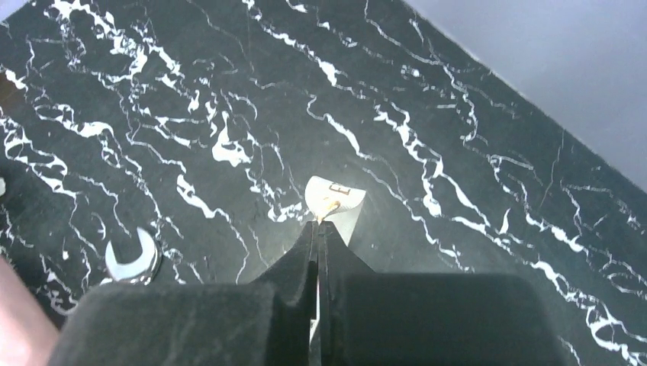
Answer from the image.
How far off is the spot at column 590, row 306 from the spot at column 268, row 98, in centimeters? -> 33.6cm
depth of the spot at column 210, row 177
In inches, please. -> 12.1in
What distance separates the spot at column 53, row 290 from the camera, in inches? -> 11.4in
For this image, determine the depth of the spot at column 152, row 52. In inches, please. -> 13.4in
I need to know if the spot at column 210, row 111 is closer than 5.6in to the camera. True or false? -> false
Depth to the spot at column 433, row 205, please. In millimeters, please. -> 295mm
